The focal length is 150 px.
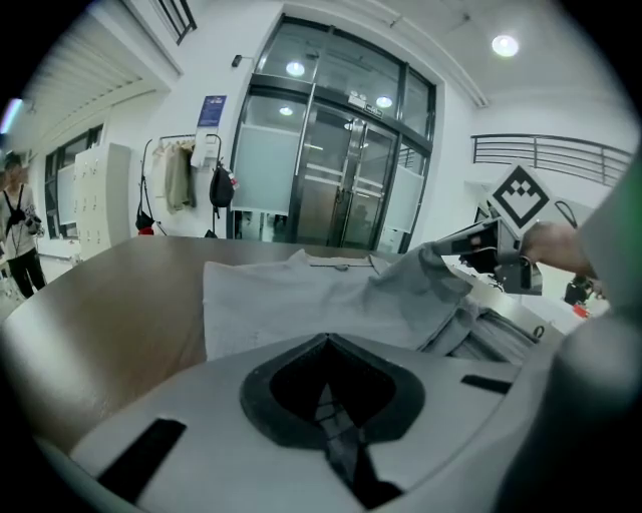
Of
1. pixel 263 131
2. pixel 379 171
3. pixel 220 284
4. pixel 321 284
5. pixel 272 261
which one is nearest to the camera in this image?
pixel 220 284

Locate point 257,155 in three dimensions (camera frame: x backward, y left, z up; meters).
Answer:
(-1.798, 0.932, 1.455)

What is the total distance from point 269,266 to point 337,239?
2.424 metres

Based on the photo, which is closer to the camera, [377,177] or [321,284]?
[321,284]

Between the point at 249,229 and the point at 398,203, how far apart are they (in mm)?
2747

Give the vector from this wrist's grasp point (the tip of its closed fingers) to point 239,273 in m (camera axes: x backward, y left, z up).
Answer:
(-0.100, 0.134, 0.032)

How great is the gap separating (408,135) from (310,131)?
1.822 m

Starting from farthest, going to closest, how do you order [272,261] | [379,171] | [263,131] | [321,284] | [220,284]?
[379,171], [263,131], [272,261], [321,284], [220,284]

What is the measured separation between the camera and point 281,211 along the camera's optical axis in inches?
86.77

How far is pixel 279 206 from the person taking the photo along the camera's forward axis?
2.171m

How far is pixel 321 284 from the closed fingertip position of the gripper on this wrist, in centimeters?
14.1

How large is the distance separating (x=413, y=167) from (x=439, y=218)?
3.955ft

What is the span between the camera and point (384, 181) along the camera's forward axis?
7.976 ft

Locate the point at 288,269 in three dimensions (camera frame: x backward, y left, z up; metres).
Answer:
(-0.263, 0.062, -0.018)

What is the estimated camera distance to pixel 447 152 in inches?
86.14

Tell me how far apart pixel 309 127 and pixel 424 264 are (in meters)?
2.493

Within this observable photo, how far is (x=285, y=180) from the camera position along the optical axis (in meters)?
2.044

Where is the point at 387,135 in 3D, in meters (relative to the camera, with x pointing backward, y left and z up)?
(-2.090, -1.112, 2.142)

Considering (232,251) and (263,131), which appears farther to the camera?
(263,131)

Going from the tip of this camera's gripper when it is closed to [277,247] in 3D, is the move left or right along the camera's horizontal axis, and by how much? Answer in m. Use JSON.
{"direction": "left", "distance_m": 0.128}

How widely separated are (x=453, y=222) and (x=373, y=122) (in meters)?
2.828

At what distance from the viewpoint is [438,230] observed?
9.302 feet

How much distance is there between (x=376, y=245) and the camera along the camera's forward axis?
9.277 feet

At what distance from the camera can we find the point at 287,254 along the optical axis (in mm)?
348

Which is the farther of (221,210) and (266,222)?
(266,222)

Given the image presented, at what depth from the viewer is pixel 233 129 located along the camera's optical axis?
1418 mm
